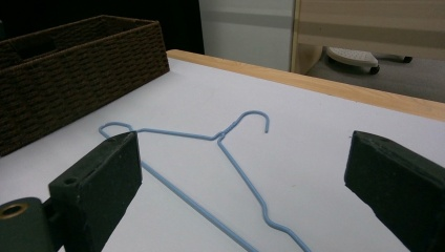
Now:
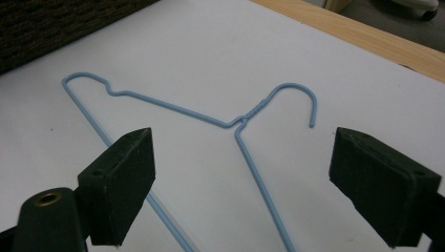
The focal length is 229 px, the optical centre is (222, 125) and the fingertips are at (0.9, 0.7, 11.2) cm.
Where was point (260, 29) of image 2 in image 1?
[229, 84]
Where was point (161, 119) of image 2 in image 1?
[167, 141]
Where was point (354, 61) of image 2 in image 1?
[292, 94]
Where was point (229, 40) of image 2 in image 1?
[209, 93]
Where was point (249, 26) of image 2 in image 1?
[221, 83]
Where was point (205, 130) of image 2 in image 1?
[197, 143]
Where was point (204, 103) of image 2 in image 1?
[195, 128]
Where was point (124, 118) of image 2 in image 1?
[143, 143]
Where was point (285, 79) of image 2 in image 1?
[248, 108]
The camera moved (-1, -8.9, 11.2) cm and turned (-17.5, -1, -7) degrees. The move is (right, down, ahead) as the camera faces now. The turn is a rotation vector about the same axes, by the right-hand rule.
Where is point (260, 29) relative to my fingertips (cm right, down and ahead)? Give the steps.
Same point in image 1: (229, 84)
Lens distortion: small
With the camera's turn undone = (229, 84) rotated by (17.5, 1, 7) degrees = (244, 7)
Disparity in y = 7 - 29 = -22 px
Pixels from centre = 7 - 125 = -118 px
Depth = (focal length * move down - pixels from centre * move ahead) / disparity = (229 * (-8.9) - (-118) * 11.2) / (-22) = (-2038.1 - (-1321.6)) / (-22) = -716.5 / (-22) = 32.6 cm
Right of the camera ≈ 5.6 cm
Down from the camera ≈ -13.8 cm
Offset = (right, down, depth) - fingertips = (5.6, -13.8, 32.6) - (0.9, 0.7, 11.2) = (4.7, -14.5, 21.4) cm
If I closed now, would that point be between the fingertips? no
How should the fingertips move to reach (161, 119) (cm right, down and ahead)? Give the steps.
Same point in image 1: (167, 141)
Lens distortion: small
With the camera's turn undone = (167, 141) rotated by (17.5, 1, 7) degrees = (172, 63)
Disparity in y = 63 - 119 = -56 px
Pixels from centre = 63 - 125 = -62 px
Depth = (focal length * move down - pixels from centre * move ahead) / disparity = (229 * (-8.9) - (-62) * 11.2) / (-56) = (-2038.1 - (-694.4)) / (-56) = -1343.7 / (-56) = 24.0 cm
Right of the camera = (x - centre x) * depth / focal length = (161 - 222) * 24.0 / 229 = -6.4 cm
Down from the camera = (y - centre y) * depth / focal length = (119 - 125) * 24.0 / 229 = -0.6 cm
Offset = (right, down, depth) - fingertips = (-6.4, -0.6, 24.0) - (0.9, 0.7, 11.2) = (-7.3, -1.3, 12.8) cm
If I closed now, would that point be between the fingertips? no
